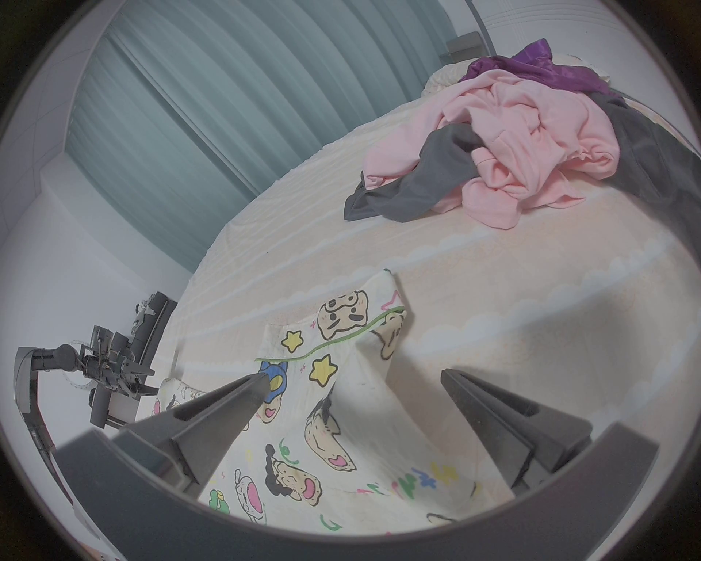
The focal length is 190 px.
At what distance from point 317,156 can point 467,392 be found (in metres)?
0.960

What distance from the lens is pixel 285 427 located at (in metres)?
0.120

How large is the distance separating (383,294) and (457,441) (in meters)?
0.103

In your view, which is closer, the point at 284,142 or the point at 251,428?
the point at 251,428

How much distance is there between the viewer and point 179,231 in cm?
148.1

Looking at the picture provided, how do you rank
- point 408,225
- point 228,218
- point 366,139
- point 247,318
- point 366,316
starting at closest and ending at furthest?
point 366,316 < point 408,225 < point 247,318 < point 366,139 < point 228,218

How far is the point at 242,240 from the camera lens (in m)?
0.563

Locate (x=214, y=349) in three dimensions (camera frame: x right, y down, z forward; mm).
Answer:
(-227, 115, 265)

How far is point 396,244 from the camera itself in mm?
181

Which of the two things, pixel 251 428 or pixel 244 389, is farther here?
pixel 251 428

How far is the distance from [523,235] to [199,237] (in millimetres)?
2232

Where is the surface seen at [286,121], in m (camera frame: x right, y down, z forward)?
(-0.400, -1.002, 0.937)

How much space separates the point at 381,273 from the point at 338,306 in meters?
0.045

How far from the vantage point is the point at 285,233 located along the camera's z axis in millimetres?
357

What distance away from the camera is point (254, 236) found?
0.496 meters

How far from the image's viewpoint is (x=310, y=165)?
70.5cm

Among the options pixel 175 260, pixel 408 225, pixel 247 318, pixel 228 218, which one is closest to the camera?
pixel 408 225

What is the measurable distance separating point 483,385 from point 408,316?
7.3 cm

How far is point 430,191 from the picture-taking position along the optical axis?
0.158m

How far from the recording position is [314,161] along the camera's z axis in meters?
0.695

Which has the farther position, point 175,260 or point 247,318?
point 175,260

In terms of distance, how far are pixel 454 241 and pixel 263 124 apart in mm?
1408

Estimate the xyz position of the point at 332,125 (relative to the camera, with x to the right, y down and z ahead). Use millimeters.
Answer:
(-110, -967, 973)
